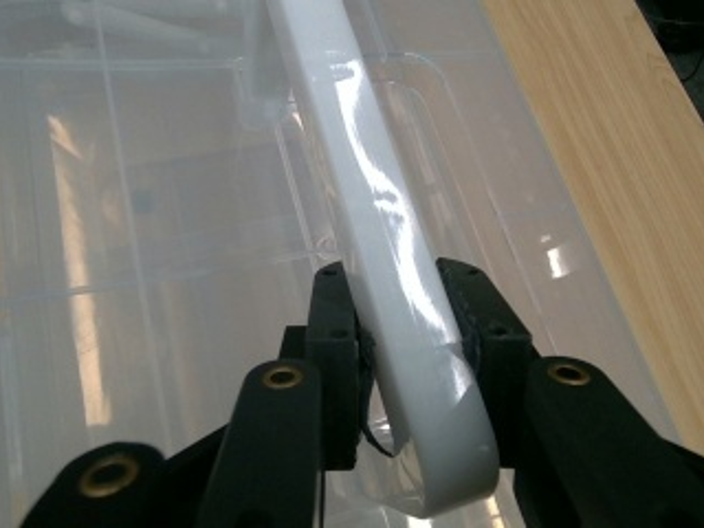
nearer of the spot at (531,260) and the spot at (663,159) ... The spot at (531,260)
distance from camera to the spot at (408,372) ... 3.2 inches
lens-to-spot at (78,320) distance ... 11.4 inches
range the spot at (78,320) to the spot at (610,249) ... 14.9 inches
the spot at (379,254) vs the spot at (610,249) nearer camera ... The spot at (379,254)
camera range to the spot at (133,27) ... 14.2 inches
